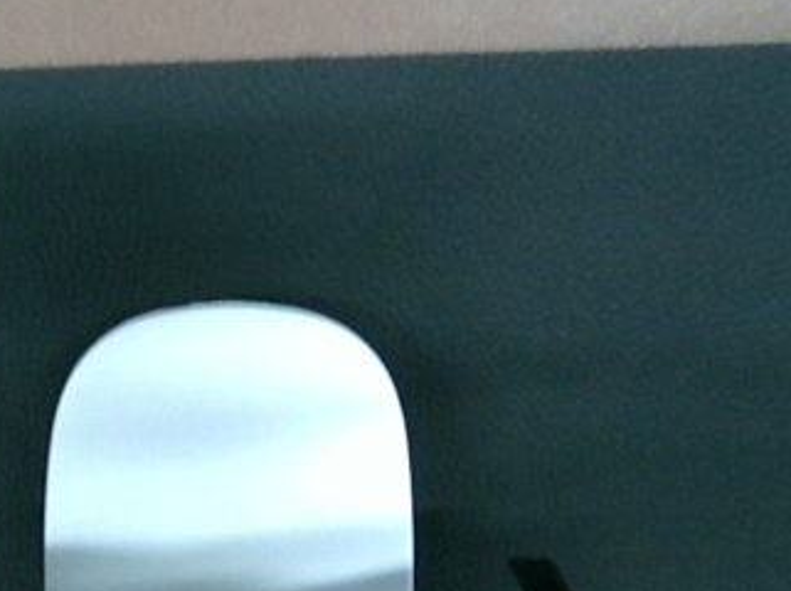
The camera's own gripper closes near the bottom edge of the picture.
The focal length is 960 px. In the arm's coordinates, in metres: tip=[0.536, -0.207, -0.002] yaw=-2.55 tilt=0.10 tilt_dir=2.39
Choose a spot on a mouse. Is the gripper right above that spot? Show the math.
Mouse: pixel (227, 528)
Where the gripper would land: (228, 580)
Gap right in the picture ≈ 0.001 m
Gap up in the picture ≈ 0.014 m
Picture right, in the arm's axes = (cos(yaw), sin(yaw)) = (cos(-2.55), sin(-2.55)) = (-0.830, -0.558)
Picture up, in the arm's axes = (-sin(yaw), cos(yaw)) = (0.558, -0.830)
Move = gap right × picture right + gap up × picture up = 0.001 × (-0.830, -0.558) + 0.014 × (0.558, -0.830) = (0.007, -0.012) m
Target = tip + move = (0.536, -0.207) + (0.007, -0.012) = (0.543, -0.219) m
Length of the move = √(0.007² + (-0.012)²) = 0.014 m
Lined up (within 0.02 m)? 0.014 < 0.02, so yes
